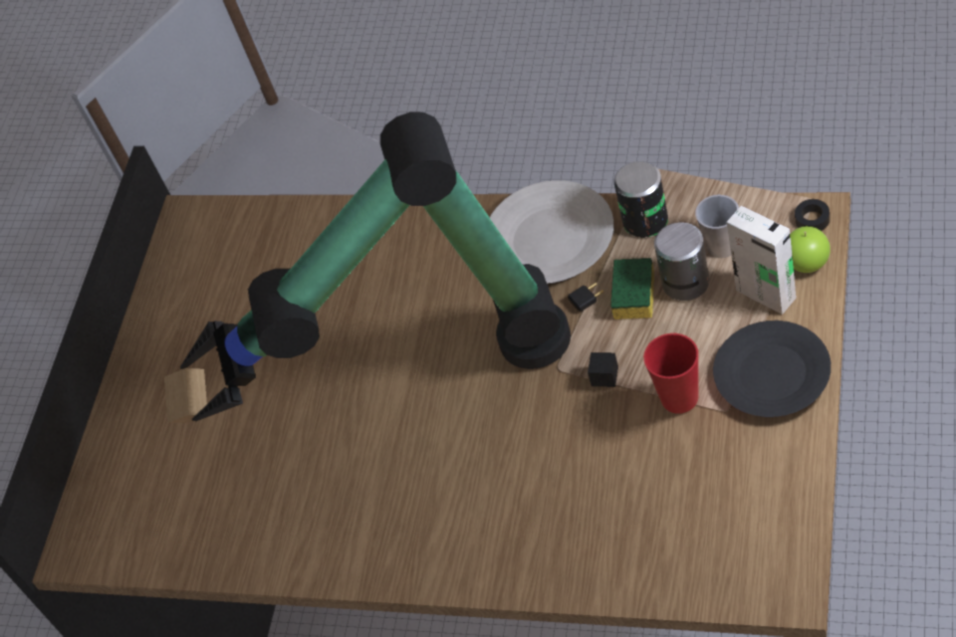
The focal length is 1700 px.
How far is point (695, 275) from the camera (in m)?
2.592
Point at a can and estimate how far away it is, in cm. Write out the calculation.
Position in the image: (640, 199)
Edges: (634, 162), (648, 237)
Apparent size = sqrt((648 - 634)^2 + (237 - 162)^2) = 76 px
Actual size: about 12.4 cm
Depth = focal length * actual size / apparent size = 1700 * 12.4 / 76 = 277.4 cm
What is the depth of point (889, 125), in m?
3.960
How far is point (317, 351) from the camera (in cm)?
273.6
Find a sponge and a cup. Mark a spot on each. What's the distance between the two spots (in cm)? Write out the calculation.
Sponge: pixel (632, 289), depth: about 263.1 cm
Cup: pixel (674, 370), depth: about 253.0 cm
Offset in the image plane: about 13.4 cm
Depth offset = 263.1 - 253.0 = 10.1 cm
Distance = sqrt(offset in the image plane^2 + depth offset^2) = sqrt(13.4^2 + 10.1^2) = 16.8 cm
